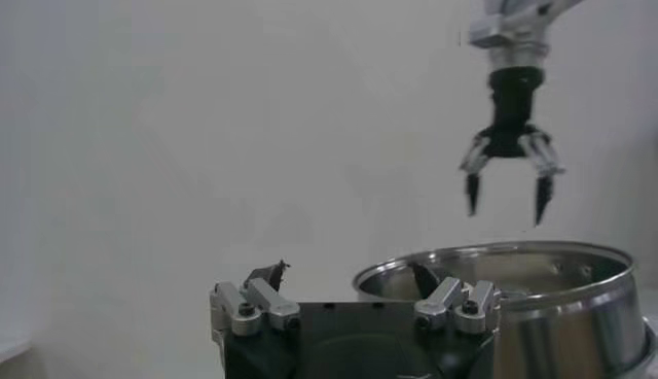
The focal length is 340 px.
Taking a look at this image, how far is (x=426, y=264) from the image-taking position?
1.664 ft

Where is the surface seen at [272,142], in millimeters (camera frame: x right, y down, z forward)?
(-119, -99, 700)

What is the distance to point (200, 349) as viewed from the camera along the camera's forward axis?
69.2cm

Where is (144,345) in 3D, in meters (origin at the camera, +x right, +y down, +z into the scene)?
(-0.378, 0.313, 0.680)

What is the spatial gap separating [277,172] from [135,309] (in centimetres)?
39.7

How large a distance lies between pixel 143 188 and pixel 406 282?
21.15 inches

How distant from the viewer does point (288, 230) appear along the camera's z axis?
70.7 centimetres

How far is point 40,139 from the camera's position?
0.651 metres

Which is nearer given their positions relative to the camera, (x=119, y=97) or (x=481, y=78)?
(x=119, y=97)

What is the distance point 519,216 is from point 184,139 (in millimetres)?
742

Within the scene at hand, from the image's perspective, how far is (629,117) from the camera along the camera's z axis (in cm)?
78.4

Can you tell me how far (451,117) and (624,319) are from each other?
21.19 inches

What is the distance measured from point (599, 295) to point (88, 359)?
0.845m

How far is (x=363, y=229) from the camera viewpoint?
2.373 feet

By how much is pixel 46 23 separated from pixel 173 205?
1.385 feet

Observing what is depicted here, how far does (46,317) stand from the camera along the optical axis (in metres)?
0.660

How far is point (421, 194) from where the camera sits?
2.406 ft

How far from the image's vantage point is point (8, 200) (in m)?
0.648

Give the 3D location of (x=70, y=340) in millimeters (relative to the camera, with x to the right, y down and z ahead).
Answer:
(-517, 296, 665)
